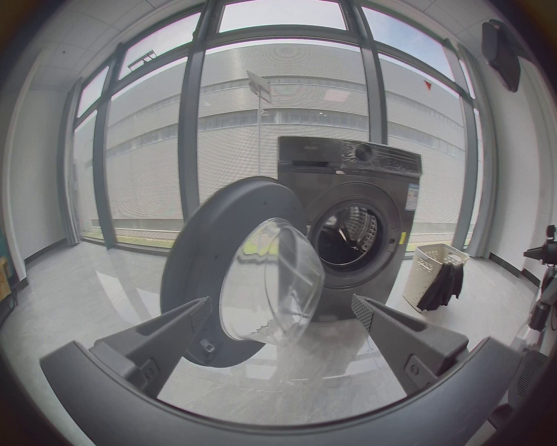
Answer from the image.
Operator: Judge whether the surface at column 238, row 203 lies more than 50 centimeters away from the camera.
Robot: no
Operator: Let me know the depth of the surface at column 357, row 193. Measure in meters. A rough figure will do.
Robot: Looks like 0.49 meters.
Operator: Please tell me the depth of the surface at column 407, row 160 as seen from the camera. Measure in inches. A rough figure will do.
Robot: The depth is 17 inches.
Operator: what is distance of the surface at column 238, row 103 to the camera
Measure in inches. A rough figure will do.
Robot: I'd say 38 inches.
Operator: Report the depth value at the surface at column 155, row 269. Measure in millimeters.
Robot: About 1077 millimeters from the camera.
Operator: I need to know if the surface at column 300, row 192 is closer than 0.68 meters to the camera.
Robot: yes
